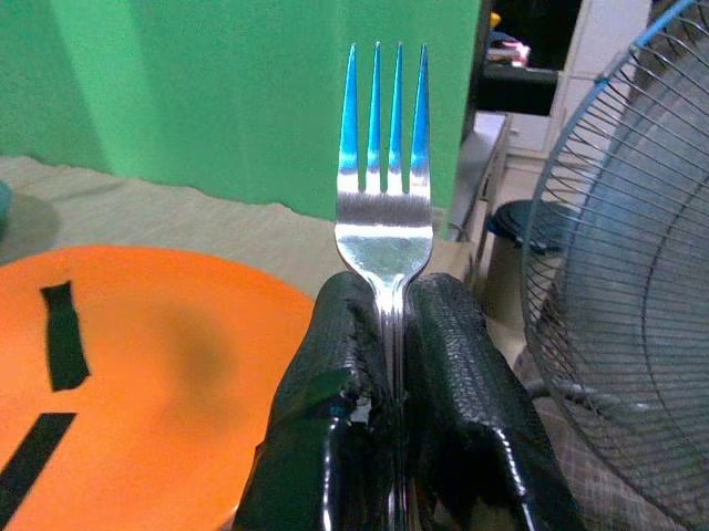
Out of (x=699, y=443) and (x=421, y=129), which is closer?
(x=421, y=129)

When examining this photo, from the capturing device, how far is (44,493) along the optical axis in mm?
156

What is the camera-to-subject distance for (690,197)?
25.8 cm

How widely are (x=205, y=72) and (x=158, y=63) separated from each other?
0.040 meters

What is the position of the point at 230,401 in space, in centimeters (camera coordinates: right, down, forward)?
(-5.3, 6.0, 19.2)

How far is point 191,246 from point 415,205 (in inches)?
9.55

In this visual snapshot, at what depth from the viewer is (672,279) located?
10.92 inches

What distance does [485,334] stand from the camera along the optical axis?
7.5 centimetres

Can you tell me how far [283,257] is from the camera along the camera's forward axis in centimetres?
30.3

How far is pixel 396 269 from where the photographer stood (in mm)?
105

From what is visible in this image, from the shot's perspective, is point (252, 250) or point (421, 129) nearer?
point (421, 129)

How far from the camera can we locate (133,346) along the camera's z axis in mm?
221

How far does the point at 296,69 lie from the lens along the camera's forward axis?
312 millimetres

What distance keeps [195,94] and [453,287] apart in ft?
1.066

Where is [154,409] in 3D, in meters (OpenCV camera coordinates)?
(-0.084, 0.063, 0.188)

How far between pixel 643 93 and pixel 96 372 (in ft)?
1.061

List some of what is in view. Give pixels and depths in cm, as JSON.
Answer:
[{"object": "silver metal fork", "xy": [386, 199], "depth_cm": 11.8}]

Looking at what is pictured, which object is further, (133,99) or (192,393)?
(133,99)
